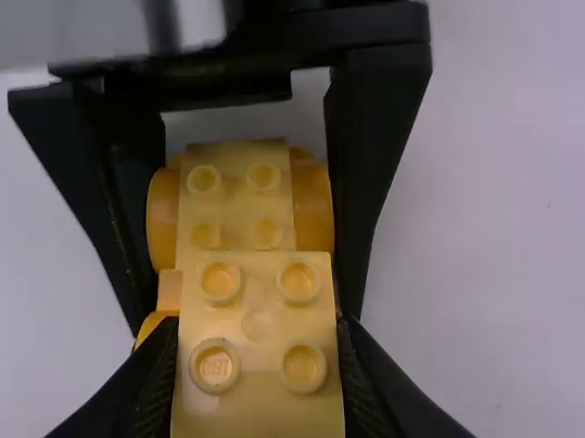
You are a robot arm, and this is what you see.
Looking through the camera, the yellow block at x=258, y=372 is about 8 centimeters away.
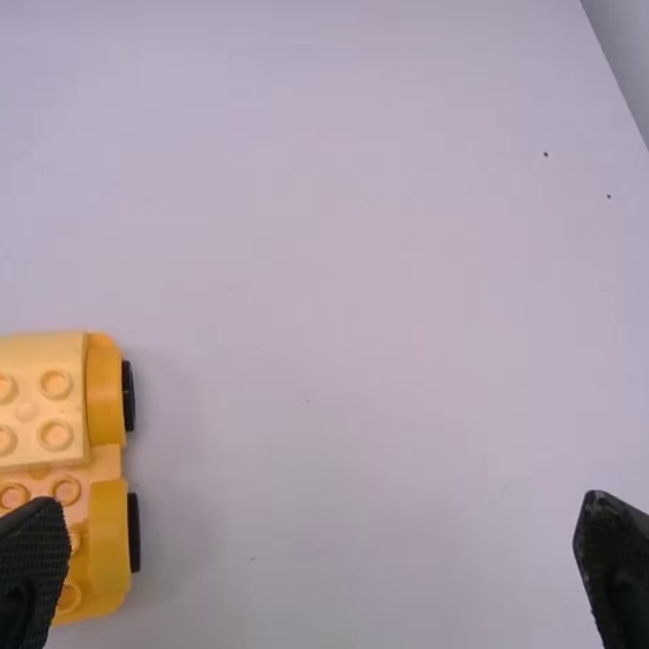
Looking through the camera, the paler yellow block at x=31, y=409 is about 16 centimeters away.
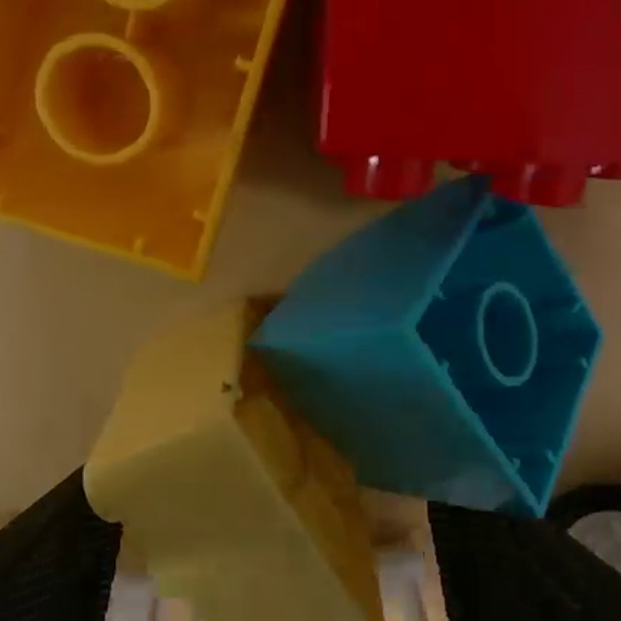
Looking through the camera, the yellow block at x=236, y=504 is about 6 centimeters away.
